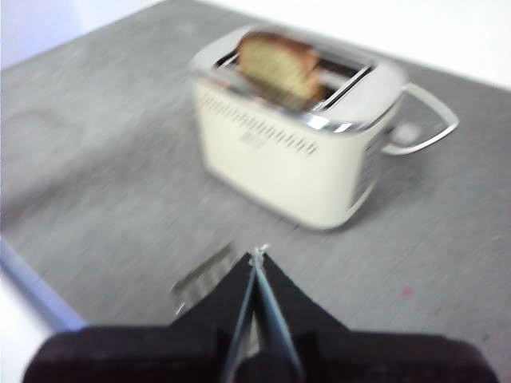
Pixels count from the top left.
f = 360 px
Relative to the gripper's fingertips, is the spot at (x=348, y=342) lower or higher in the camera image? In the camera image, the spot at (x=348, y=342) appears lower than the gripper's fingertips.
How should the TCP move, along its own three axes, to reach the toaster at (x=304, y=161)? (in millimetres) It's 49mm right, 43mm down and 271mm forward in the gripper's frame.
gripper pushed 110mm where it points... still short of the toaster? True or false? True.
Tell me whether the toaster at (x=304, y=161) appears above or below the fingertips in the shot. In the shot, the toaster at (x=304, y=161) is above the fingertips.
